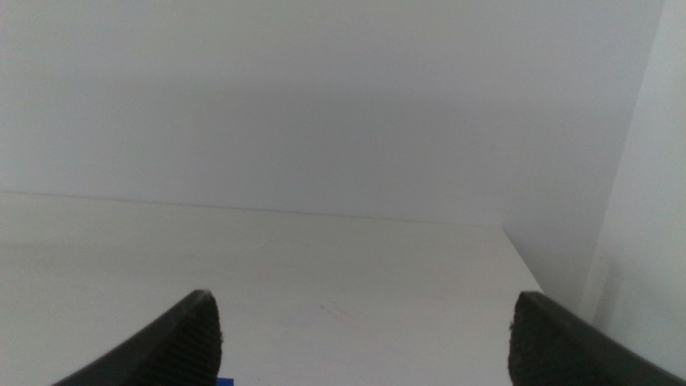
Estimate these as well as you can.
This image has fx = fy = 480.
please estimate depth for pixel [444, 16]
22.6 inches

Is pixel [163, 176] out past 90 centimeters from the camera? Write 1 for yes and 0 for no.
0

